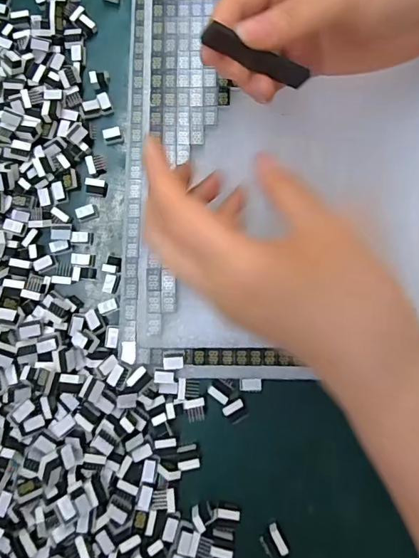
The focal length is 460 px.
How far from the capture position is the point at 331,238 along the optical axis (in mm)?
200

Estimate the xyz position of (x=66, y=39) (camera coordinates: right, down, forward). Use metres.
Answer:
(-0.099, -0.167, 0.280)

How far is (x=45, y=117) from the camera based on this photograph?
27.6 cm

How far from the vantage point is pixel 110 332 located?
29.4 cm

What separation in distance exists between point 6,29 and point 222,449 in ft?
0.995

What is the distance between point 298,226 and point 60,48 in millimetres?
212

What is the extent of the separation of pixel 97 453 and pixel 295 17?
0.840 feet

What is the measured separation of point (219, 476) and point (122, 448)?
59 millimetres

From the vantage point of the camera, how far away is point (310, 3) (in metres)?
0.191

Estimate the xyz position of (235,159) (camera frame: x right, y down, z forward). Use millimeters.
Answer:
(15, -77, 269)

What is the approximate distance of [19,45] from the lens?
0.281 meters

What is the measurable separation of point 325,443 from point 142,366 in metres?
0.116

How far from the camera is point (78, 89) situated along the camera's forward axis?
28.4cm

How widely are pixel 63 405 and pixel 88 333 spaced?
43mm

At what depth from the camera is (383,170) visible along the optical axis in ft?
0.956

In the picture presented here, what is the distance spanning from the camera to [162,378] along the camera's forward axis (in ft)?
0.936

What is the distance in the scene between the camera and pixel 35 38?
0.881 ft

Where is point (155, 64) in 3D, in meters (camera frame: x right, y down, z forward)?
(-0.034, -0.137, 0.261)
